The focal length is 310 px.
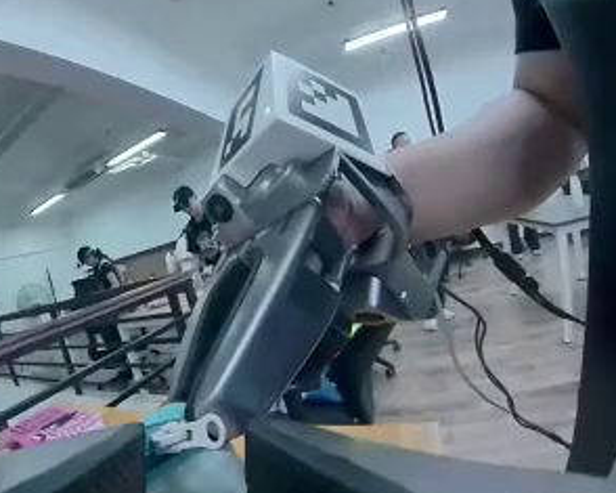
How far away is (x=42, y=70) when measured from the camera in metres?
1.002

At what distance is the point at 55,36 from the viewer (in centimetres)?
100.2

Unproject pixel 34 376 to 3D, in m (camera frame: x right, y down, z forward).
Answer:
(-2.742, 1.388, 2.267)

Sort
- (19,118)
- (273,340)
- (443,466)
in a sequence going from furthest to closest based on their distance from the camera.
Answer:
(19,118), (273,340), (443,466)

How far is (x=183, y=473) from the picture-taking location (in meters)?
0.081

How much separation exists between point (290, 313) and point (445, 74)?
15.993 feet

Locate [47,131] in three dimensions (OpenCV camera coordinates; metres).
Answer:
(-3.306, -1.668, 3.105)

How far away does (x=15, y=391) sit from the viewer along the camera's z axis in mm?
2222

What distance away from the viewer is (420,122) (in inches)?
163.57

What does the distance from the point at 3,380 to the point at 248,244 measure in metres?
4.553

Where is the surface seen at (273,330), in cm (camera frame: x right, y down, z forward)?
(-1.2, 3.1, 11.4)

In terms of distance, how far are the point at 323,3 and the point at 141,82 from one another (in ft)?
8.473

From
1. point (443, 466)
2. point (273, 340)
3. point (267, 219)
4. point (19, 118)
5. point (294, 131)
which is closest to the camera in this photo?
point (443, 466)

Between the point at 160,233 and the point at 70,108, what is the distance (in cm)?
249.3

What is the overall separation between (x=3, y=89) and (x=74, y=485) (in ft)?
12.797

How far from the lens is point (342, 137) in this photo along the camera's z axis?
152mm

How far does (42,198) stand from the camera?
4.182m

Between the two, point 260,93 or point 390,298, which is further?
point 390,298

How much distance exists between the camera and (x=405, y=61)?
402.6 cm

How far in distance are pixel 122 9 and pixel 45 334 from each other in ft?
6.950

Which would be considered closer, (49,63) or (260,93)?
(260,93)

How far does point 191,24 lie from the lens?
2.625 metres

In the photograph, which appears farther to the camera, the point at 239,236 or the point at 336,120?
the point at 239,236
